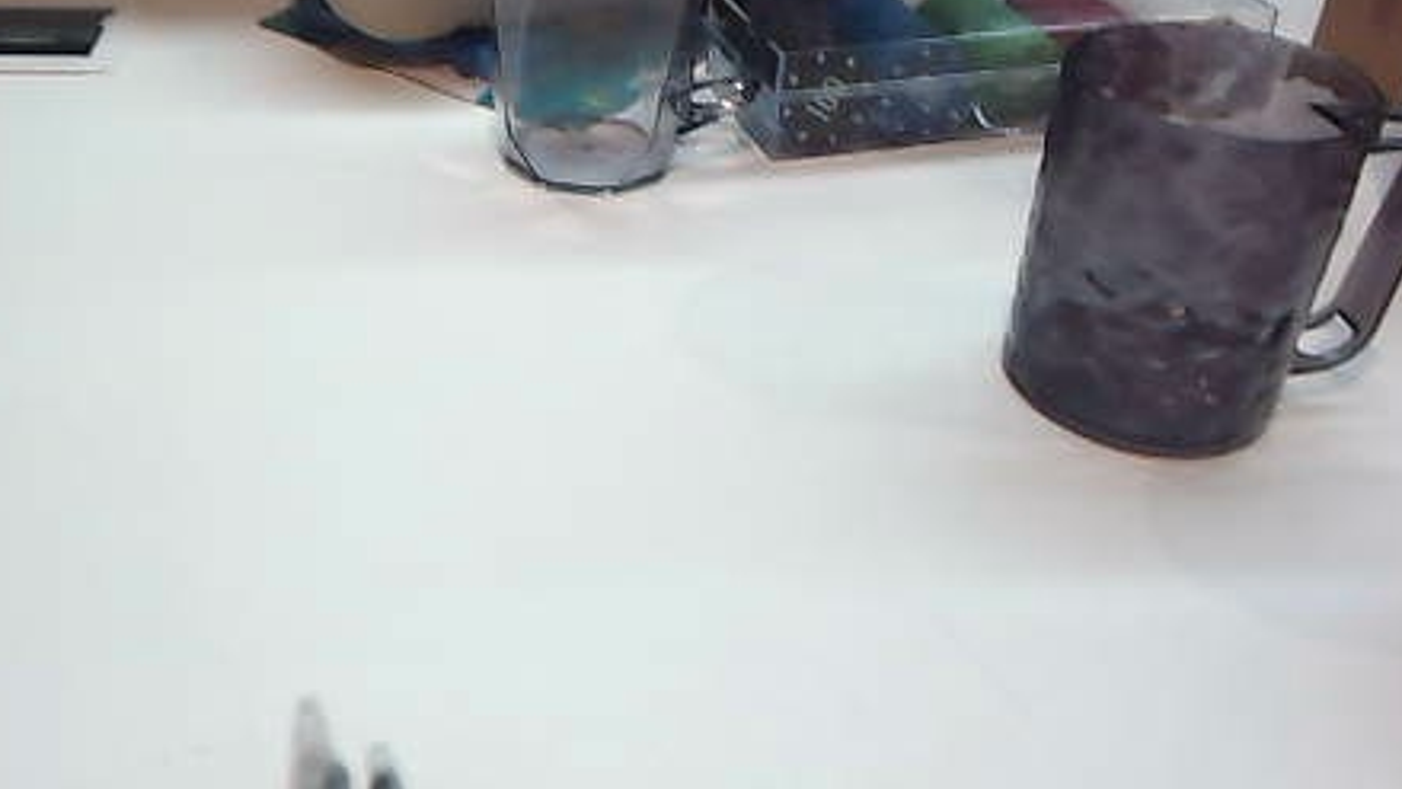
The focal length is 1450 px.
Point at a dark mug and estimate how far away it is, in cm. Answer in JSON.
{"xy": [1211, 148], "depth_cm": 35.3}
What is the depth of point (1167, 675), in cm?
32.7
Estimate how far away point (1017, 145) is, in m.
0.56
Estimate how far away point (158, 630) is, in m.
0.34
